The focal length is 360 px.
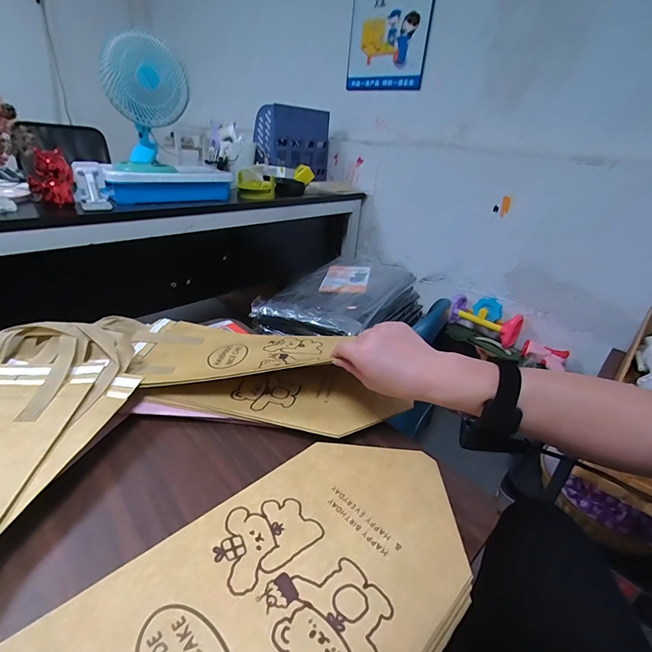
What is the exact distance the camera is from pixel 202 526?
0.343 metres

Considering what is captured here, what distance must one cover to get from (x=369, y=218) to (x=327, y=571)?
1539 millimetres

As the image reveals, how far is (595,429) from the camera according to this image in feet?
1.114

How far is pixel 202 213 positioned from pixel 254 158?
20.28 inches

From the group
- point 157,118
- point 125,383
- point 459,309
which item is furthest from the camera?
point 459,309

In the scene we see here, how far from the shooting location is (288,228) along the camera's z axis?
1.914m

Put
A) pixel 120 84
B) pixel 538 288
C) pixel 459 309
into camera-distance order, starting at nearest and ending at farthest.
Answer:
pixel 120 84 < pixel 538 288 < pixel 459 309

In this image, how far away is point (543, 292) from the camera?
1263mm

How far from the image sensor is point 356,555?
1.096 feet

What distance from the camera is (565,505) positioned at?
35.75 inches

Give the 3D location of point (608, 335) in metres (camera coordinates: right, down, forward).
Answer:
(0.916, 0.030, 1.181)

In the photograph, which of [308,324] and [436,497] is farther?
[308,324]

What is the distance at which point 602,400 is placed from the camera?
13.81 inches

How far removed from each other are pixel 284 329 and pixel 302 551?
72.9 centimetres

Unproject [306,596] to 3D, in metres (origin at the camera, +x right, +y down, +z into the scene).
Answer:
(-0.016, 0.224, 0.302)

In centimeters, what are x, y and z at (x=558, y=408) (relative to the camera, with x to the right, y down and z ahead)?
(22.3, 8.0, 35.0)

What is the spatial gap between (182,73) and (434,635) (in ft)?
4.240

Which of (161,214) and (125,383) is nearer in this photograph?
(125,383)

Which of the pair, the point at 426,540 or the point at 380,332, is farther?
the point at 380,332

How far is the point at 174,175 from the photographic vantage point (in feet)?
3.644

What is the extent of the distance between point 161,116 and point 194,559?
44.74 inches

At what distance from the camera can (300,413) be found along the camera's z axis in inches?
19.29

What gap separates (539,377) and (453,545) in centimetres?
18.7
